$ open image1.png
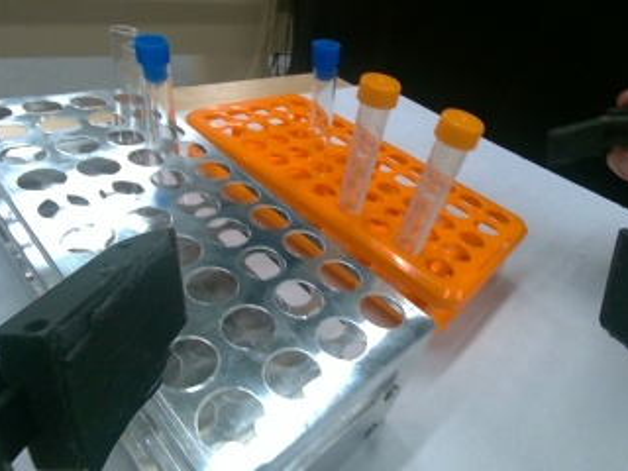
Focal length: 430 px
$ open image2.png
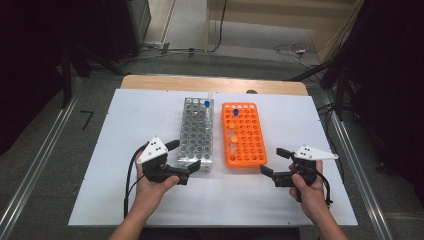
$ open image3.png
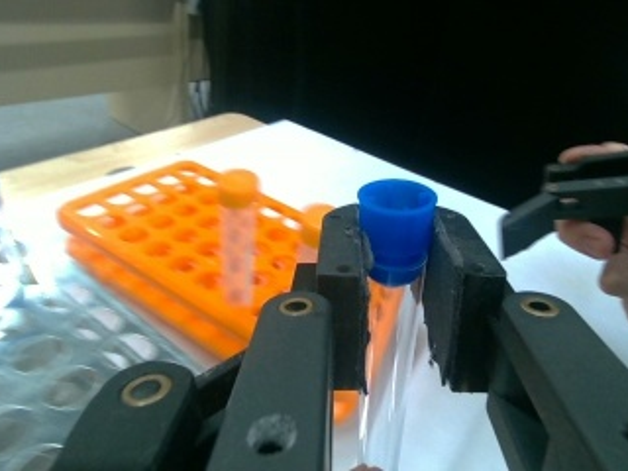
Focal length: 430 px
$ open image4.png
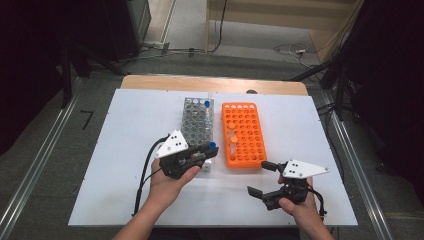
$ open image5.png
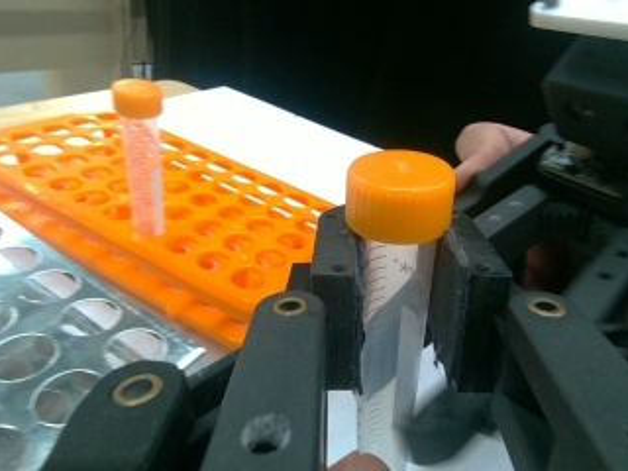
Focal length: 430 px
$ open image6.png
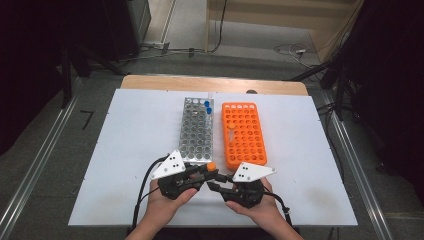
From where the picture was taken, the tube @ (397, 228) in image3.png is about 9.7 cm away.
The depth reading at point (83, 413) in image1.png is 6.3 cm.
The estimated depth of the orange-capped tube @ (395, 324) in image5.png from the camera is 8.9 cm.
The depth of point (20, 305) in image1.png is 22.9 cm.
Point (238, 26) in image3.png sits 134.3 cm from the camera.
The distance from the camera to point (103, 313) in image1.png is 6.6 cm.
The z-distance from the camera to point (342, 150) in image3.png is 57.9 cm.
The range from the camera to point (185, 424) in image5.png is 6.2 cm.
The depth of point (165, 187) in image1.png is 20.6 cm.
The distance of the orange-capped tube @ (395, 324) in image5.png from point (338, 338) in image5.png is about 1.6 cm.
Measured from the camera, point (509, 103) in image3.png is 96.9 cm away.
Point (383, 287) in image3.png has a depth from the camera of 10.3 cm.
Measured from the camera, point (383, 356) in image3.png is 10.8 cm away.
